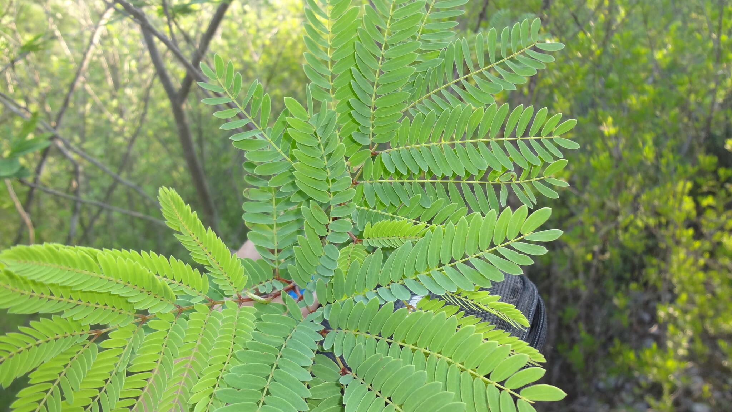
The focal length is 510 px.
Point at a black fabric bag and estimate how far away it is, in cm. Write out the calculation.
Pixel: (517, 298)
Edges: (395, 301), (546, 317)
Size in pixels = √((546 - 395)² + (317 - 301)²) = 152 px
Actual size ≈ 11.0 cm
Depth = focal length · actual size / size in pixels = 510 · 11.0 / 152 = 36.9 cm
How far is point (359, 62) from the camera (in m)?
0.294
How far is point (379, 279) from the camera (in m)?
0.272
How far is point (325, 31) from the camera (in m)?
0.291
